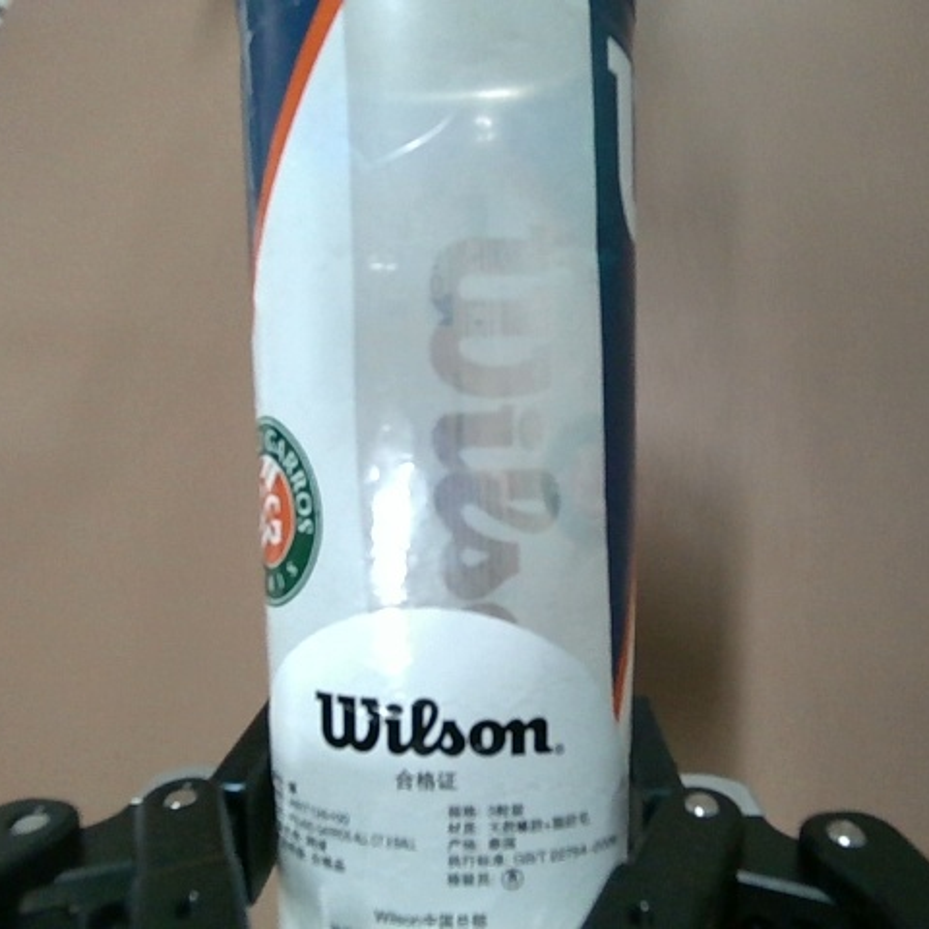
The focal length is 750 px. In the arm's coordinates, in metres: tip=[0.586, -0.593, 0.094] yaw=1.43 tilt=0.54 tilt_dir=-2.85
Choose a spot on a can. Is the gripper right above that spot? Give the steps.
Can: pixel (440, 144)
Going straight down, the gripper lands at: (461, 756)
Offset right in the image ≈ 0.027 m, after correcting for the viewing angle (in raw pixels, the point is left of the landing spot)
Offset up in the image ≈ 0.076 m
Image right, in the arm's axes = (cos(yaw), sin(yaw)) = (cos(1.43), sin(1.43)) = (0.140, 0.990)
Image up, in the arm's axes = (-sin(yaw), cos(yaw)) = (-0.990, 0.140)
Move = offset right · image right + offset up · image up = 0.027 · (0.140, 0.990) + 0.076 · (-0.990, 0.140) = (-0.071, 0.037) m
Target = tip + move = (0.586, -0.593) + (-0.071, 0.037) = (0.515, -0.556) m
Length of the move = √((-0.071)² + 0.037²) = 0.080 m
Lined up (within 0.02 m)? 0.080 ≥ 0.02, so no
